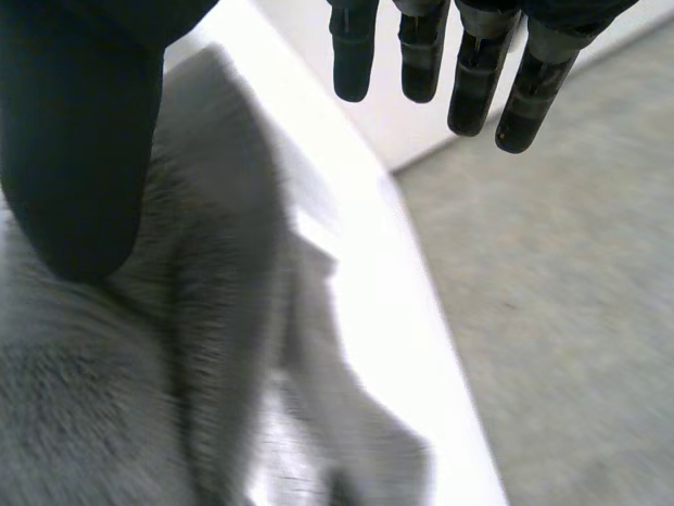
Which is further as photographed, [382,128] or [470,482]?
[382,128]

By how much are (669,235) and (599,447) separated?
0.961ft

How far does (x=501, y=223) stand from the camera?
0.707 metres

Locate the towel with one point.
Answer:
(91, 393)

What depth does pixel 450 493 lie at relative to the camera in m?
0.418

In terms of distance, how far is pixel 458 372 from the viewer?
0.619m

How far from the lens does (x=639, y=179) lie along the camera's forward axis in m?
0.617

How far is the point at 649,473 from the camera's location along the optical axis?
1.552 ft

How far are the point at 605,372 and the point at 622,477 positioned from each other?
0.117 m

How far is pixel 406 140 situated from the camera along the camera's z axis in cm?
81.2

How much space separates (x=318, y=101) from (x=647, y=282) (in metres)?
0.514

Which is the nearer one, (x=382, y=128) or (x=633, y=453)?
(x=633, y=453)

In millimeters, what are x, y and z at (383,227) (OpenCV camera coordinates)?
(70, -38, 639)

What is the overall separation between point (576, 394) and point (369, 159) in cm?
48.2

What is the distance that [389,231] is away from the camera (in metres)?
0.659

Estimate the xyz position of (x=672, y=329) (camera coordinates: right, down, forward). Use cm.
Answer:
(41.0, 9.4, 51.8)

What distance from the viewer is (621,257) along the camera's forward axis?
0.584 meters

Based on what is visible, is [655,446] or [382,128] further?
[382,128]
